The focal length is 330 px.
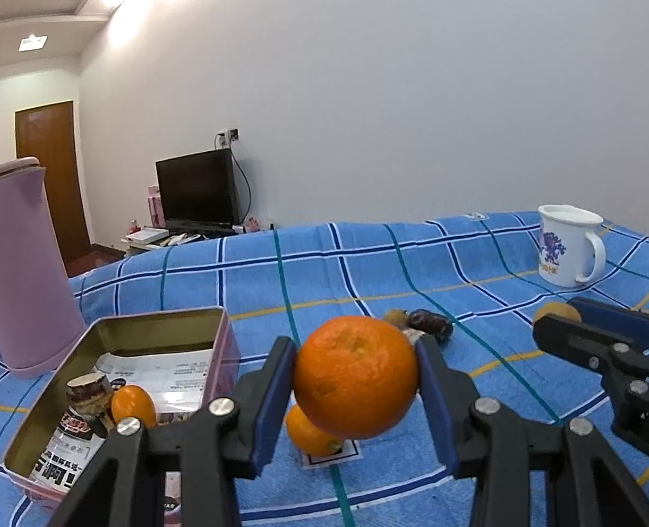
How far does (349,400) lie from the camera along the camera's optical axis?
9.4 centimetres

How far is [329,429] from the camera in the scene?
99mm

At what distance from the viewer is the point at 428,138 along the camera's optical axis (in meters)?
1.237

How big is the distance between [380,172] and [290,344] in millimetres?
1381

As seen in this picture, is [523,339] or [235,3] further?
[235,3]

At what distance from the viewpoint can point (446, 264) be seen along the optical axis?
41.2 centimetres

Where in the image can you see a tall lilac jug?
(13,265)

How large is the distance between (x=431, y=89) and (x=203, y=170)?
1.326 meters

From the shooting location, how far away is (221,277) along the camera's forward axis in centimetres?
38.9

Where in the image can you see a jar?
(88,392)

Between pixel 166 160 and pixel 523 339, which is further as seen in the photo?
pixel 166 160

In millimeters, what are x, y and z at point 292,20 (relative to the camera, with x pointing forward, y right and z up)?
(1334, -198, 1257)

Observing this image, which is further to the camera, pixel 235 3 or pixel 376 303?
pixel 235 3

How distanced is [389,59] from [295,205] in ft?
2.872

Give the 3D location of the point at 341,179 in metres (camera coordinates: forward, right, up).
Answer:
(1.505, 0.076, 0.401)

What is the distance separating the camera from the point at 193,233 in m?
1.942

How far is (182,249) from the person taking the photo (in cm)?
41.7

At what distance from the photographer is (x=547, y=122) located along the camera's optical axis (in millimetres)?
956

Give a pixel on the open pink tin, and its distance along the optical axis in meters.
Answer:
(227, 350), 0.246 meters

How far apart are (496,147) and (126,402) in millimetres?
1357
